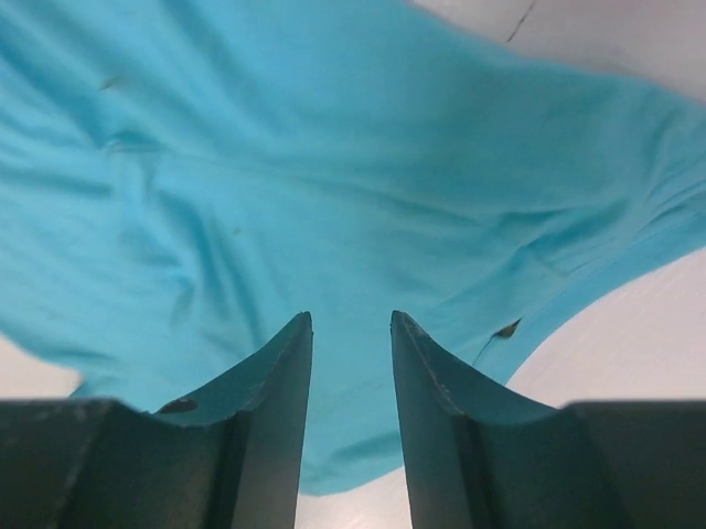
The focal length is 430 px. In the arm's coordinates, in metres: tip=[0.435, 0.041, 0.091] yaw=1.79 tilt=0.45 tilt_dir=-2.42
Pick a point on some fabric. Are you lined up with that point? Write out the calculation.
Fabric: pixel (224, 168)
Where the gripper would land: (387, 229)
Error right in the picture ≈ -0.088 m
Error up in the picture ≈ 0.026 m
Picture right, in the arm's axes = (cos(yaw), sin(yaw)) = (cos(1.79), sin(1.79)) = (-0.217, 0.976)
Picture up, in the arm's axes = (-sin(yaw), cos(yaw)) = (-0.976, -0.217)
Move = error right · picture right + error up · picture up = -0.088 · (-0.217, 0.976) + 0.026 · (-0.976, -0.217) = (-0.006, -0.092) m
Target = tip + move = (0.435, 0.041) + (-0.006, -0.092) = (0.429, -0.051) m
Distance to move = √((-0.006)² + (-0.092)²) = 0.092 m
Lined up (within 0.02 m)? 0.092 ≥ 0.02, so no
